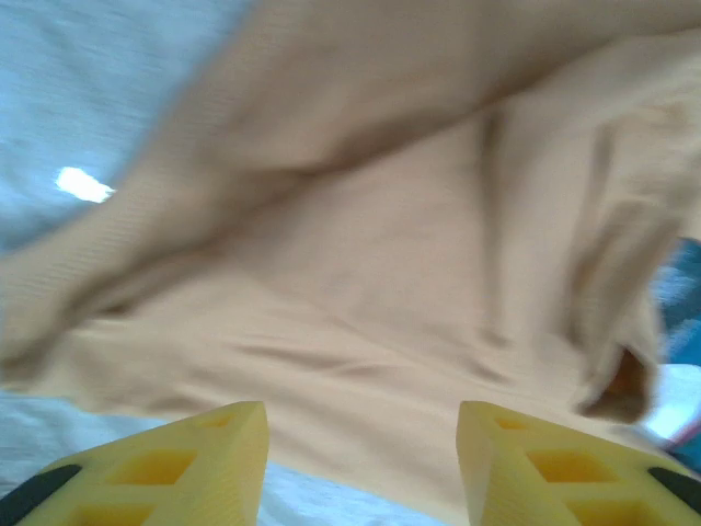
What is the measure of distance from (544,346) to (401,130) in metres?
0.11

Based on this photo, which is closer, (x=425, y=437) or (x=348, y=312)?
(x=348, y=312)

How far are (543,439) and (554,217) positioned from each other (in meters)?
0.10

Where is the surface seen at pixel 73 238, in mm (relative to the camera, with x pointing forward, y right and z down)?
(125, -83, -7)

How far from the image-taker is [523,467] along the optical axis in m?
0.06

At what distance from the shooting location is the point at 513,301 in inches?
6.43

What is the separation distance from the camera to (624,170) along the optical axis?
14.3 cm

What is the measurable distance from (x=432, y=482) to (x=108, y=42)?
219 mm

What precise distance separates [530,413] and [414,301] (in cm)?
9.2

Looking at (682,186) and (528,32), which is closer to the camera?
(528,32)

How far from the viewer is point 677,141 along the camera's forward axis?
0.14 meters

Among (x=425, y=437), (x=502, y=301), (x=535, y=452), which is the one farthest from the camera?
(x=425, y=437)

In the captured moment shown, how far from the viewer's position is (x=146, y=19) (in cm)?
10.2

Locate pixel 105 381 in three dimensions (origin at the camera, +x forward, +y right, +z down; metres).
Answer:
(0.151, -0.089, 0.042)

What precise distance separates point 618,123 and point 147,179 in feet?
0.47

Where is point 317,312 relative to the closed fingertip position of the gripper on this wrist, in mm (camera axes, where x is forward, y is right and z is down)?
(59, -15, -18)

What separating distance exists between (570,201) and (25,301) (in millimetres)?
179

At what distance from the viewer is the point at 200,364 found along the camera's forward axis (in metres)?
0.15

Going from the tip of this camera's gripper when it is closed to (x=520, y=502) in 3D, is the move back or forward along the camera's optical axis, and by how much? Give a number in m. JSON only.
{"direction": "back", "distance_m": 0.034}

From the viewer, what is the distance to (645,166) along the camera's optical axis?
144 mm

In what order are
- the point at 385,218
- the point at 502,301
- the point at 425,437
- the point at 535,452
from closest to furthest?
the point at 535,452 < the point at 385,218 < the point at 502,301 < the point at 425,437

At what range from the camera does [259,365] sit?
159 millimetres

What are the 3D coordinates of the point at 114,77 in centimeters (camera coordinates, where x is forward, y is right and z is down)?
(10.6, -6.0, -4.7)

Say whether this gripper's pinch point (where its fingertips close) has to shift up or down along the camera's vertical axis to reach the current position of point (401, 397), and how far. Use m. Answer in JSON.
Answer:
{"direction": "down", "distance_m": 0.021}

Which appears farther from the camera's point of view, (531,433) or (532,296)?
(532,296)

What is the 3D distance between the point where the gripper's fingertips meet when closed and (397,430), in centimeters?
10.4

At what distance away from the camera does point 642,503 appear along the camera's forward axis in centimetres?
5.6
